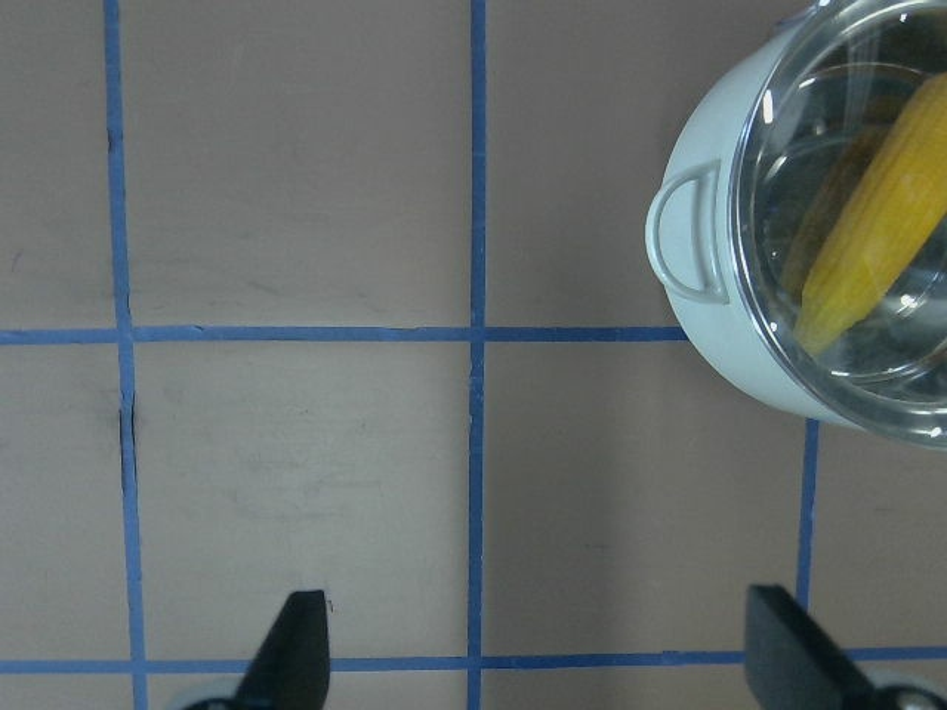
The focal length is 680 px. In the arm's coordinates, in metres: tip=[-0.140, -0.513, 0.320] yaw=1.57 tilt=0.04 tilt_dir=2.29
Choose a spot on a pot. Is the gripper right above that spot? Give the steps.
Pot: at (817, 99)
Going straight down, the gripper lands at: (482, 403)
Gap right in the image ~ 0.202 m
Gap up in the image ~ 0.190 m
Image right, in the arm's axes = (cos(yaw), sin(yaw)) = (cos(1.57), sin(1.57)) = (0.001, 1.000)
Image up, in the arm's axes = (-sin(yaw), cos(yaw)) = (-1.000, 0.001)
Move = gap right * image right + gap up * image up = 0.202 * (0.001, 1.000) + 0.190 * (-1.000, 0.001) = (-0.190, 0.202) m
New position = tip + move = (-0.140, -0.513) + (-0.190, 0.202) = (-0.330, -0.311) m
Length of the move = sqrt((-0.190)**2 + 0.202**2) = 0.277 m
Lined up (within 0.02 m)? 0.277 >= 0.02, so no
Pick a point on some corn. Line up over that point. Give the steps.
Corn: at (895, 206)
Going straight down, the gripper lands at: (482, 403)
Gap right in the image ~ 0.230 m
Gap up in the image ~ 0.121 m
Image right, in the arm's axes = (cos(yaw), sin(yaw)) = (cos(1.57), sin(1.57)) = (0.001, 1.000)
Image up, in the arm's axes = (-sin(yaw), cos(yaw)) = (-1.000, 0.001)
Move = gap right * image right + gap up * image up = 0.230 * (0.001, 1.000) + 0.121 * (-1.000, 0.001) = (-0.121, 0.230) m
New position = tip + move = (-0.140, -0.513) + (-0.121, 0.230) = (-0.261, -0.283) m
Length of the move = sqrt((-0.121)**2 + 0.230**2) = 0.260 m
Already lined up (within 0.02 m)? 0.260 >= 0.02, so no
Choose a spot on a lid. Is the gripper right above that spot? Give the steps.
Lid: at (839, 166)
Going straight down, the gripper lands at: (482, 403)
Gap right in the image ~ 0.225 m
Gap up in the image ~ 0.153 m
Image right, in the arm's axes = (cos(yaw), sin(yaw)) = (cos(1.57), sin(1.57)) = (0.001, 1.000)
Image up, in the arm's axes = (-sin(yaw), cos(yaw)) = (-1.000, 0.001)
Move = gap right * image right + gap up * image up = 0.225 * (0.001, 1.000) + 0.153 * (-1.000, 0.001) = (-0.153, 0.225) m
New position = tip + move = (-0.140, -0.513) + (-0.153, 0.225) = (-0.293, -0.288) m
Length of the move = sqrt((-0.153)**2 + 0.225**2) = 0.272 m
Lined up (within 0.02 m)? 0.272 >= 0.02, so no
